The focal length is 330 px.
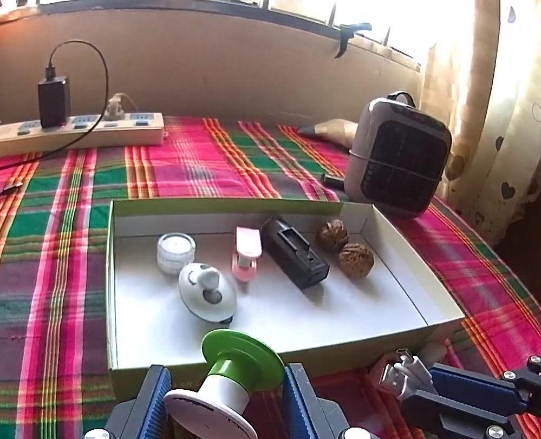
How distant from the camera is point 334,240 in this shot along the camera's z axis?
27.9 cm

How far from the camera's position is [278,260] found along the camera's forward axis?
259 millimetres

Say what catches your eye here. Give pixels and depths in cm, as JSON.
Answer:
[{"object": "small jar", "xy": [176, 251], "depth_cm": 21.9}, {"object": "spool-shaped stopper", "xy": [225, 390], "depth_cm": 9.4}, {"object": "black charger", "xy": [294, 260], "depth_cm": 24.5}, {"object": "white round stopper", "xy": [208, 292], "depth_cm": 19.2}]

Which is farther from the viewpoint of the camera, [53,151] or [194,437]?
[53,151]

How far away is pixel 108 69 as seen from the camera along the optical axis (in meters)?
0.510

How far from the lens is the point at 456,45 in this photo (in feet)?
1.669

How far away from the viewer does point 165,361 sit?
16.6 cm

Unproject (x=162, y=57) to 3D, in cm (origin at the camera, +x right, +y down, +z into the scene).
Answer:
(-18.0, -30.4, 53.5)

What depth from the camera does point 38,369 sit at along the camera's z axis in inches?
5.46

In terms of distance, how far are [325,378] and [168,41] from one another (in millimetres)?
580

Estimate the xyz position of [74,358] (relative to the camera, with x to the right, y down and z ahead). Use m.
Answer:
(-0.109, 0.075, 0.151)

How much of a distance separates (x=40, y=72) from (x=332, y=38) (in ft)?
1.804

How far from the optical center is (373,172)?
0.367 metres

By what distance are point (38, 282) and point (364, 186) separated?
0.338 metres

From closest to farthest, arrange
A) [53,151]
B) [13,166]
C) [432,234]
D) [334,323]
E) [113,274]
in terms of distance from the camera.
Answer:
[113,274] < [334,323] < [13,166] < [53,151] < [432,234]

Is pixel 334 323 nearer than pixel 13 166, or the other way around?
pixel 334 323

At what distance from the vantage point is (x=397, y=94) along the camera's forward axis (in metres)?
0.382

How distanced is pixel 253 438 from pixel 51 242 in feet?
0.739
